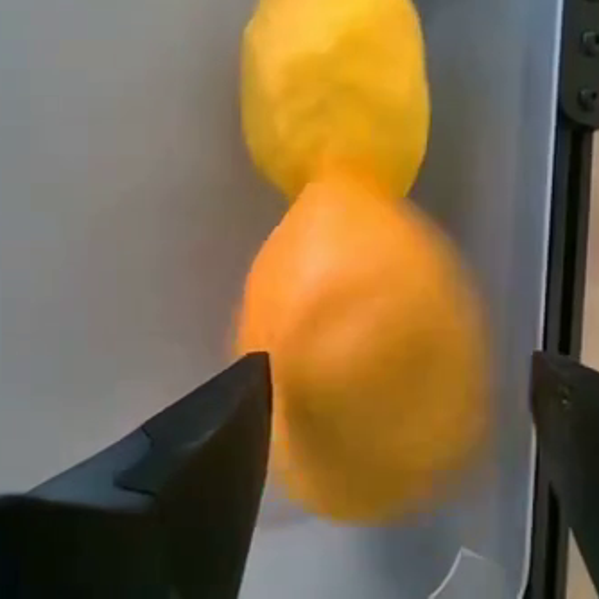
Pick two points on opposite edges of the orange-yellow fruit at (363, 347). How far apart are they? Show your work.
Physical size ≈ 8.1 cm
Edges: (314, 181), (412, 507)
Size in the image = √((412 − 314)² + (507 − 181)²) = 340 px
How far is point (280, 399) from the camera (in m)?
0.125
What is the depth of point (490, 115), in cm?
15.5
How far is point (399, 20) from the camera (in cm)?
14.4
